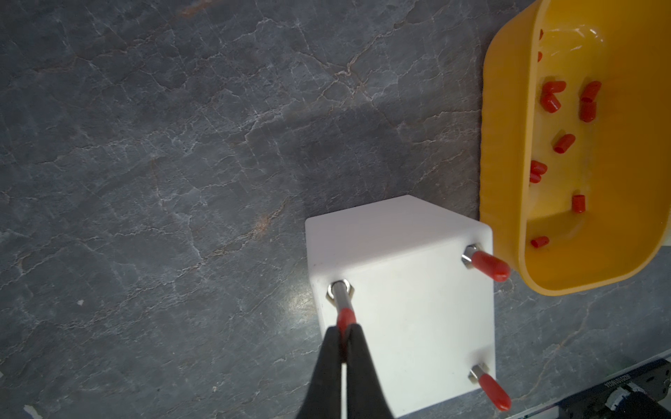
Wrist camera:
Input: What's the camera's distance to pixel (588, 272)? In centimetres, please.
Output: About 23.0 centimetres
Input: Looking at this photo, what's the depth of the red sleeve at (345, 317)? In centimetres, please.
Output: About 9.9 centimetres
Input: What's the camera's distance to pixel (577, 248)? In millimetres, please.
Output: About 262 millimetres
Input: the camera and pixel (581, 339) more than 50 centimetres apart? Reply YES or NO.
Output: NO
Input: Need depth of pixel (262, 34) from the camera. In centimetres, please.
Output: About 19.1 centimetres
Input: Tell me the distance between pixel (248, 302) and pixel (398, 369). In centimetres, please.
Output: About 15.6 centimetres
